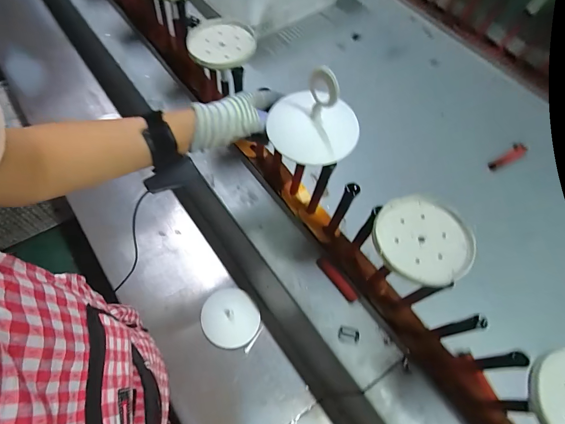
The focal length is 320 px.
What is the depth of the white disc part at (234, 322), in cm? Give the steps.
Edge pixels: (230, 287), (230, 350)
Physical size ≈ 13.5 cm
Apparent size = 350 − 287 = 63 px
Distance from the camera = focal length × physical size / apparent size = 320 × 13.5 / 63 = 68.6 cm
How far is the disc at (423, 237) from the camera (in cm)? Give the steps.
Edge pixels: (372, 242), (475, 242)
Physical size ≈ 12.2 cm
Apparent size = 475 − 372 = 103 px
Distance from the camera = focal length × physical size / apparent size = 320 × 12.2 / 103 = 37.9 cm
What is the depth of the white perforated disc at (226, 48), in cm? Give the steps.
Edge pixels: (186, 45), (256, 45)
Physical size ≈ 11.7 cm
Apparent size = 256 − 186 = 70 px
Distance from the camera = focal length × physical size / apparent size = 320 × 11.7 / 70 = 53.5 cm
